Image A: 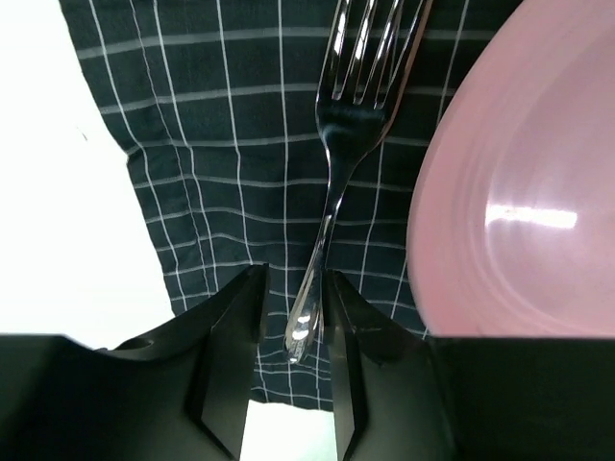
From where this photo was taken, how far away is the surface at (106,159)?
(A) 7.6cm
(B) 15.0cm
B
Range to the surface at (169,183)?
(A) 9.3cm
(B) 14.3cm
B
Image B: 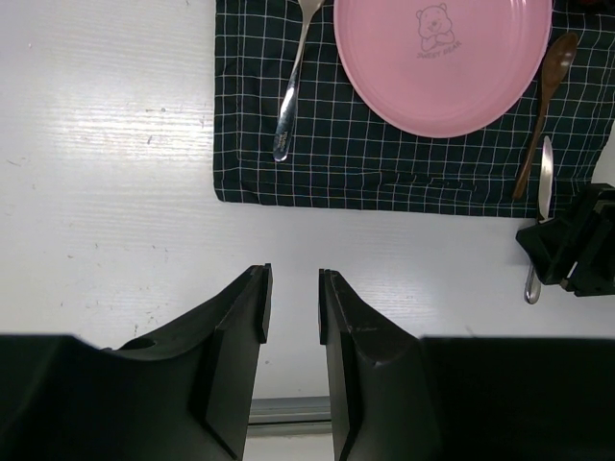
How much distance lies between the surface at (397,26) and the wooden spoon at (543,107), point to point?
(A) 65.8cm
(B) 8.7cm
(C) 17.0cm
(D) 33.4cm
C
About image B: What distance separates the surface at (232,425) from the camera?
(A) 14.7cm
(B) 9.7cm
B
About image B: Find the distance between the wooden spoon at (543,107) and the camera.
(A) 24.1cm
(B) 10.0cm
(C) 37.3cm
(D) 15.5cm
C
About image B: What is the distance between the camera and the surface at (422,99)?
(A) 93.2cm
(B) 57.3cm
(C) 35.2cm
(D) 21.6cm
C
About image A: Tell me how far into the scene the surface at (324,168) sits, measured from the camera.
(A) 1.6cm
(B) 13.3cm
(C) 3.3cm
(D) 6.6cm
B
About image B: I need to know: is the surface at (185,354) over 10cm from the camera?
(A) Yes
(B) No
B
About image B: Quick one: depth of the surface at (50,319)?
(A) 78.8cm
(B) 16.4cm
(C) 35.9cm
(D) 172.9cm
C
